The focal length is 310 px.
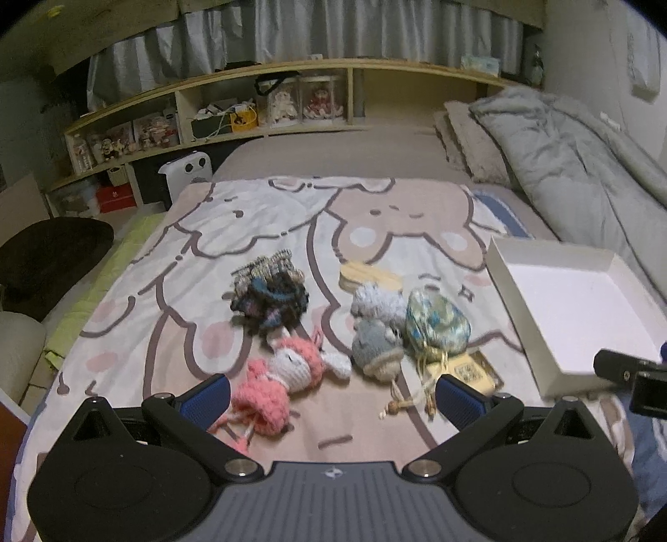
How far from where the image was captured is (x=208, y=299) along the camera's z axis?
40.7 cm

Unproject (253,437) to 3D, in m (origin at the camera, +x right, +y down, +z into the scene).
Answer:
(-0.076, 0.123, 0.266)

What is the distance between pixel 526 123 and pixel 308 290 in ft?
2.738

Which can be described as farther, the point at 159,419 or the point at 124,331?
the point at 124,331

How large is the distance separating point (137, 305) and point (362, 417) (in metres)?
0.342

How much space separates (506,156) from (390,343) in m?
0.773

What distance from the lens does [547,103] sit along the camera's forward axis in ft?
2.387

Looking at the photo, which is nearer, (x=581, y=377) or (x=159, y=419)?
(x=159, y=419)

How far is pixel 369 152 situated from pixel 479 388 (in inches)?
33.18

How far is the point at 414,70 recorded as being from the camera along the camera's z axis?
2.930 feet

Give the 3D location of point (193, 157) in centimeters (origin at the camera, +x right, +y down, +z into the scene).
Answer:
(-54.9, -57.6, 102.7)

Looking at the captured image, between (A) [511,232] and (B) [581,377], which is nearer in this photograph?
(B) [581,377]

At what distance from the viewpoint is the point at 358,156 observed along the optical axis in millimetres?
876

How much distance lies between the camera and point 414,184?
680 mm

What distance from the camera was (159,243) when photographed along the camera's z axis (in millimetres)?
517

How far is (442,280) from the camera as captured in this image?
445mm

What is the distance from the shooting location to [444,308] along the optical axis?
0.351 m

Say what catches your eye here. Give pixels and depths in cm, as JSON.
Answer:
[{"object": "cartoon-print blanket", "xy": [259, 233], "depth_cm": 54.3}, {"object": "pink crochet doll", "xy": [288, 370], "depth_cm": 28.4}, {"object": "empty white box", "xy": [584, 316], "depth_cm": 37.2}, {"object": "wooden shelf", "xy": [267, 99], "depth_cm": 104.3}, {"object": "blue-green yarn pouch", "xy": [438, 321], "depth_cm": 33.5}, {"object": "white heater", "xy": [187, 171], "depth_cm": 102.1}]
